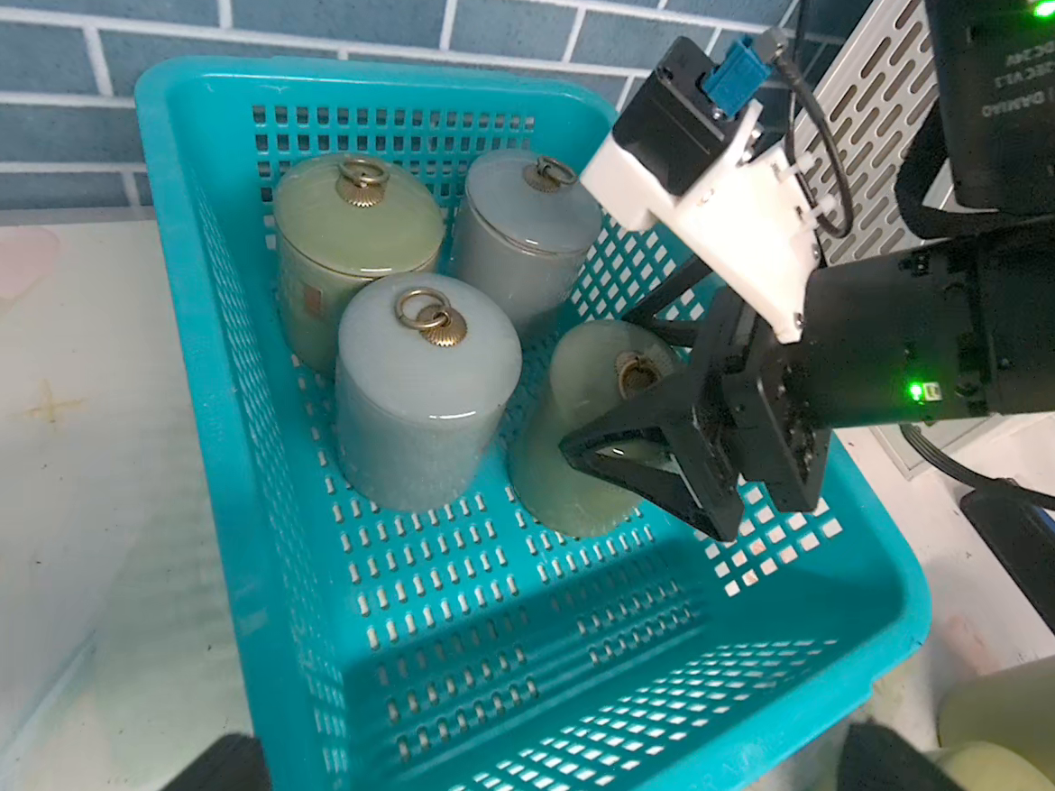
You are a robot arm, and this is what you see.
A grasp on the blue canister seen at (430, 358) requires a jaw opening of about 3.0 in.
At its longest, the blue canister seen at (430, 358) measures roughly 4.4 in.
